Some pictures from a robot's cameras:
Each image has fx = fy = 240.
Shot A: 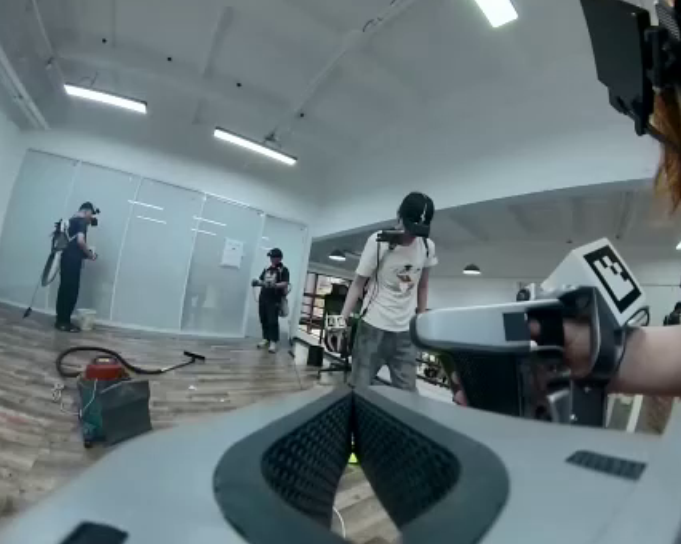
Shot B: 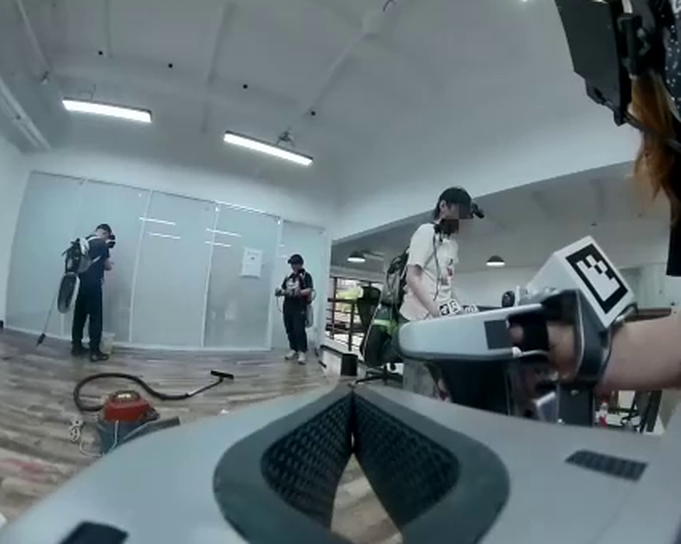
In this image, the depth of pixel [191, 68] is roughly 2.40 meters.
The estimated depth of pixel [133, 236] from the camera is 3.09 meters.
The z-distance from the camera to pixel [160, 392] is 1.87 meters.
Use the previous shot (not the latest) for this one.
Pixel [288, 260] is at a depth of 4.85 meters.
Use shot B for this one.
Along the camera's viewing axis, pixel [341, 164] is 4.55 meters out.
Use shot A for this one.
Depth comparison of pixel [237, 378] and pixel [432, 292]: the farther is pixel [432, 292].
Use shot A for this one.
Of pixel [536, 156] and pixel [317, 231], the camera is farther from pixel [317, 231].
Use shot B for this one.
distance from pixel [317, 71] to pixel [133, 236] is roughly 3.62 meters
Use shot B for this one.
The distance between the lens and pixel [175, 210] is 3.44 meters.
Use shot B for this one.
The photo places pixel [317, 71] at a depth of 2.63 meters.
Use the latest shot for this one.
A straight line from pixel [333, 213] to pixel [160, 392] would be 4.25 meters long.
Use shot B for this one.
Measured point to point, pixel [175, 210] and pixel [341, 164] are 3.15 meters apart.
